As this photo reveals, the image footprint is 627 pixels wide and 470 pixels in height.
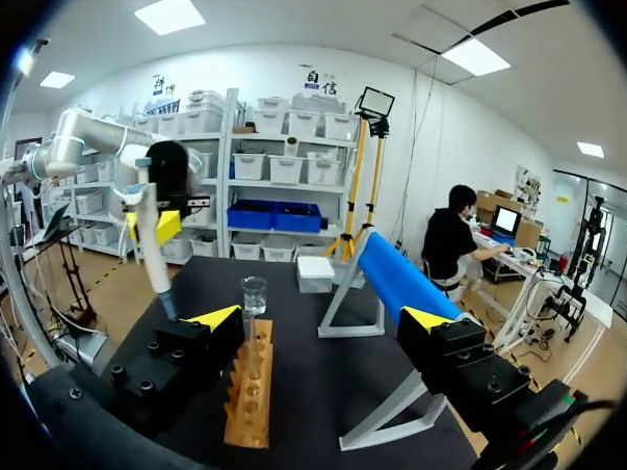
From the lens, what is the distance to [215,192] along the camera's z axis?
2100 mm

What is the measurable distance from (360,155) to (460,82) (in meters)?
2.078

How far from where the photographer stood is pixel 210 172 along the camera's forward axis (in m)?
1.870

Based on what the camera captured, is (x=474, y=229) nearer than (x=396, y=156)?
Yes

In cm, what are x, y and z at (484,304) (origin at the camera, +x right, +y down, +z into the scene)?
(189.9, 78.8, 181.9)

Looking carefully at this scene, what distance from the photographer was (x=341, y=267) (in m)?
0.787

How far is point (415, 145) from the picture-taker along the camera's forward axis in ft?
7.723

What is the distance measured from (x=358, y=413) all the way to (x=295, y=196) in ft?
7.577

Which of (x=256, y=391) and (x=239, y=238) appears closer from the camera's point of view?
(x=256, y=391)

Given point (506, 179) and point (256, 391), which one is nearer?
point (256, 391)

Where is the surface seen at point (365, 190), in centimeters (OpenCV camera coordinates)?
(59.8, -51.2, 245.4)

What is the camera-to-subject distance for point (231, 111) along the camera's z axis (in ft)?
5.271

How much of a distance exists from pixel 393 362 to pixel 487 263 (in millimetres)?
3183

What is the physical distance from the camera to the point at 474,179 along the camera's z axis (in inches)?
100.65

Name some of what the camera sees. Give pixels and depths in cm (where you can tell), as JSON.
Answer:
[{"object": "clear beaker", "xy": [254, 293]}, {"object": "rack", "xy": [251, 389], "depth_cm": 24.6}]

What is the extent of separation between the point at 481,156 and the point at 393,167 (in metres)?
1.645

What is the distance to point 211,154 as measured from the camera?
5.880 feet

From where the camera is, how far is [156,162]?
8.94 inches
